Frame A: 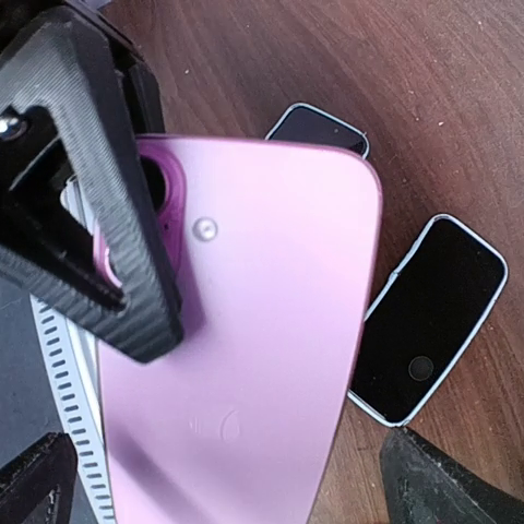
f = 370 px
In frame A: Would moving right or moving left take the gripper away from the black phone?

left

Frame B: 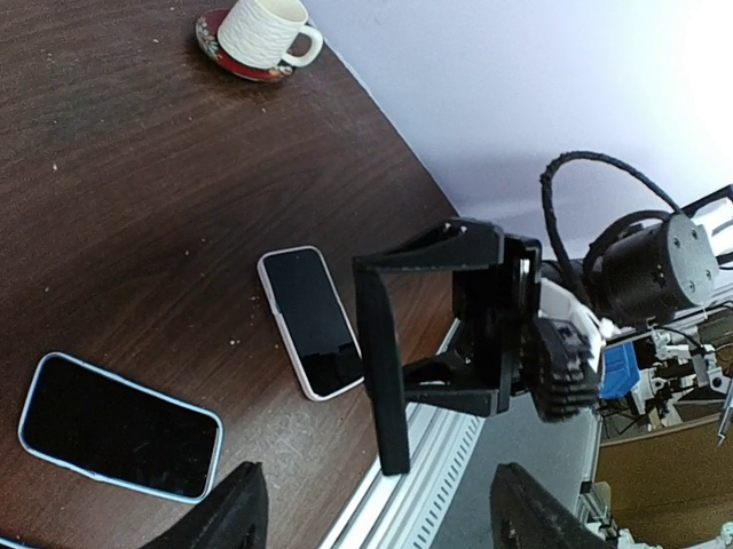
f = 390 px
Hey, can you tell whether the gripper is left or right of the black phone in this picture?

right

